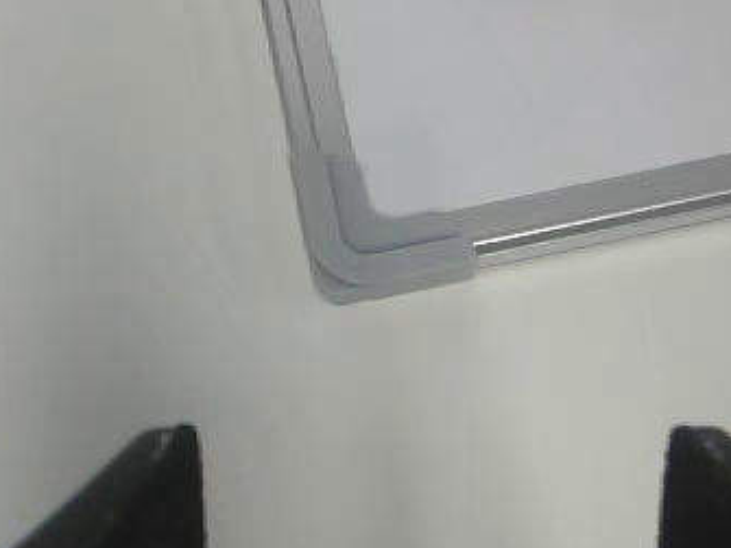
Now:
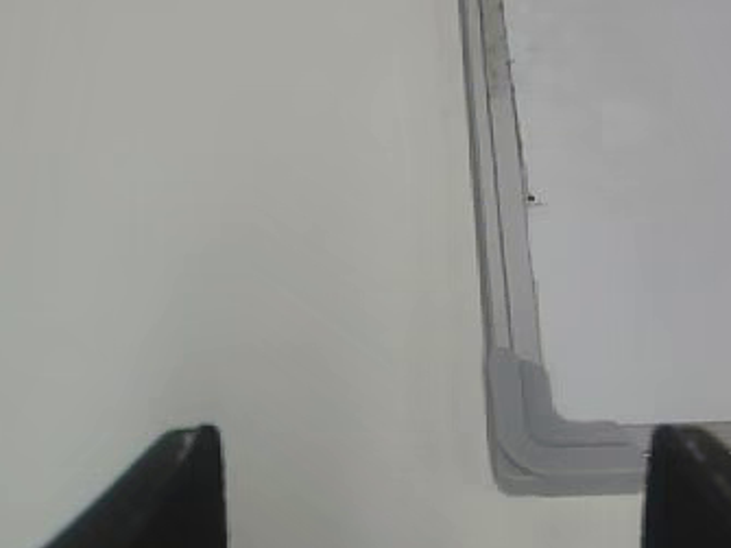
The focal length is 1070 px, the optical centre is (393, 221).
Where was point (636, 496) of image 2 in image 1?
[469, 288]
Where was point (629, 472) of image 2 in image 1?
[460, 266]
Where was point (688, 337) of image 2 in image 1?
[509, 99]
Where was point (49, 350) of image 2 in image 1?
out of view
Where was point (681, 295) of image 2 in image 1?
[498, 50]
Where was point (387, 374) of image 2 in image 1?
[179, 195]
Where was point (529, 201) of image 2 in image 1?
out of view
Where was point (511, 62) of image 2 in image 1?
out of view
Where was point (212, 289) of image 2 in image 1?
out of view
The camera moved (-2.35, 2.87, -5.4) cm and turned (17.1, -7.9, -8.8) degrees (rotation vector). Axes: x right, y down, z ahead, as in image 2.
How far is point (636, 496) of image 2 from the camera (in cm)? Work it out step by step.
Same point in image 1: (469, 288)
Lens distortion: small
Corrected for the turn = (469, 288) rotated by (-17.1, 7.9, 8.8) degrees = (592, 653)
Disparity in y = 653 - 496 = 157 px
Pixels from centre = 653 - 221 = 432 px
Depth = (focal length × move down - pixels from centre × move ahead) / disparity = (1070 × 2.87 - 432 × (-5.4)) / 157 = (3070.9 - (-2332.8)) / 157 = 5403.7 / 157 = 34.4 cm
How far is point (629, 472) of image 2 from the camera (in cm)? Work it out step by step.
Same point in image 1: (460, 266)
Lens distortion: small
Corrected for the turn = (460, 266) rotated by (-17.1, 7.9, 8.8) degrees = (585, 626)
Disparity in y = 626 - 472 = 154 px
Pixels from centre = 626 - 221 = 405 px
Depth = (focal length × move down - pixels from centre × move ahead) / disparity = (1070 × 2.87 - 405 × (-5.4)) / 154 = (3070.9 - (-2187)) / 154 = 5257.9 / 154 = 34.1 cm
